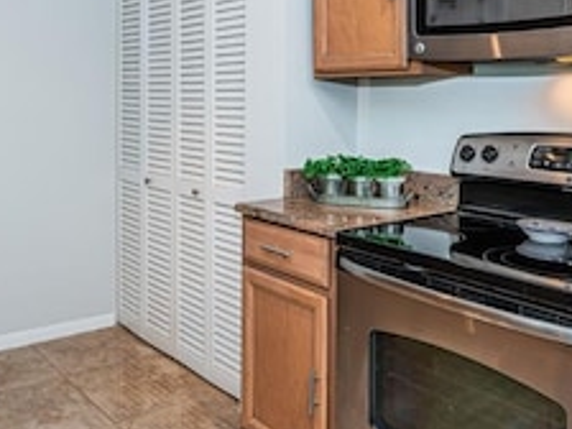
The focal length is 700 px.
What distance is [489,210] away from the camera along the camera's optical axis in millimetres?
2455

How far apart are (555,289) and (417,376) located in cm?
48

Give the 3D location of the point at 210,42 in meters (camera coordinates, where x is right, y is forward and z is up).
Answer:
(-0.33, 2.90, 0.74)

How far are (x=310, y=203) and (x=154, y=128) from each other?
1.15 m

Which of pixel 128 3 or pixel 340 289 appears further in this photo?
pixel 128 3

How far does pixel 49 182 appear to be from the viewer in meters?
3.46

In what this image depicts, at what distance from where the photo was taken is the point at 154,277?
11.4 ft

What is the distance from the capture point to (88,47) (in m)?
3.47

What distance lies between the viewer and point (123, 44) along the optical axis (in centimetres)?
352

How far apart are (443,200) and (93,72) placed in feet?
6.32

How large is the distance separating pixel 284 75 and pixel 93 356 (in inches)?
67.8

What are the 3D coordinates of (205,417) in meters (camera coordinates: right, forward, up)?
(-0.34, 2.89, -0.78)

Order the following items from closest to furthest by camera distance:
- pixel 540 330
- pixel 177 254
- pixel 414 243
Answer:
pixel 540 330 < pixel 414 243 < pixel 177 254

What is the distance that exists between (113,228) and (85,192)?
264 millimetres

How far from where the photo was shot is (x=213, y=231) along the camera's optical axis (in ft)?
10.0

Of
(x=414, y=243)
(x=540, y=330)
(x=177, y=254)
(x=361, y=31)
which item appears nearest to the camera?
(x=540, y=330)

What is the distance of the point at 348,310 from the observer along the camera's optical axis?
2.07m

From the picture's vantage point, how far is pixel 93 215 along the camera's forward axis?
3645 millimetres

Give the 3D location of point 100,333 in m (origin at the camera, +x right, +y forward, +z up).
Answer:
(-0.99, 3.69, -0.61)

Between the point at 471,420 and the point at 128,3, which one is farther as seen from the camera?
the point at 128,3

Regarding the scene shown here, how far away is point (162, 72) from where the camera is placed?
325 centimetres

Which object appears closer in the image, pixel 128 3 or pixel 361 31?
pixel 361 31

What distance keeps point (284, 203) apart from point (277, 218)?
0.81ft
